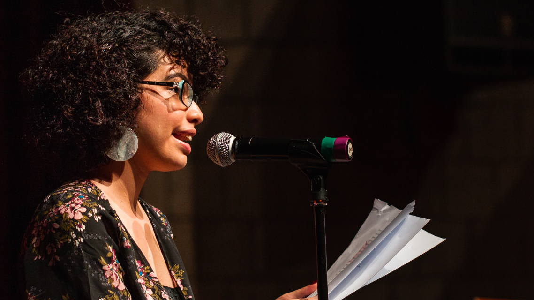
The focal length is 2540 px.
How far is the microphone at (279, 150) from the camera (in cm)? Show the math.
Opposite edges: (206, 149), (353, 149)
Real span across the line of sight ≈ 22.5 cm
Apparent span = 353 − 206 = 147 px
Depth = focal length × real span / apparent span = 2540 × 22.5 / 147 = 388.8 cm
